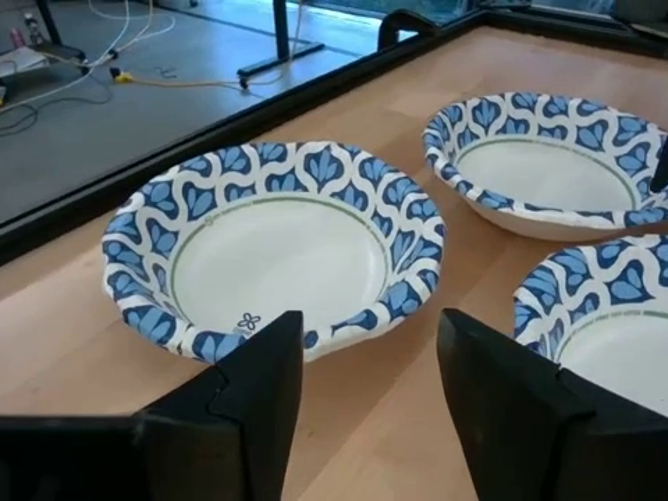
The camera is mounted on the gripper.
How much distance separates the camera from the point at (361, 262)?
27 centimeters.
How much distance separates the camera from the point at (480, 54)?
54 centimeters.
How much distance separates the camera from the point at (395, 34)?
59 centimeters.
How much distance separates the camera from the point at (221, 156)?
30 centimeters.
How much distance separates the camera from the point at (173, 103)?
206 centimeters.
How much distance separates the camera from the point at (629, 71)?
50 centimeters.
